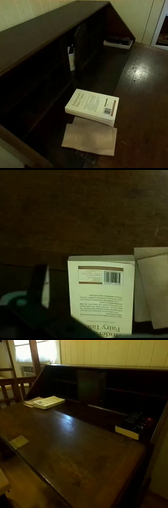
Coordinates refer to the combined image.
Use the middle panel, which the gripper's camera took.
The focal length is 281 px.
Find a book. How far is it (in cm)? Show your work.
Pixel: (102, 292)
Edges: (69, 296), (133, 296)
Size in pixels = 133 - 69 = 64 px
Physical size: about 12.5 cm
Distance = focal length * physical size / size in pixels = 281 * 12.5 / 64 = 54.9 cm
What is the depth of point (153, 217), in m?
0.517
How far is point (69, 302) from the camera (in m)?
0.603
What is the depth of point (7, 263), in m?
0.587
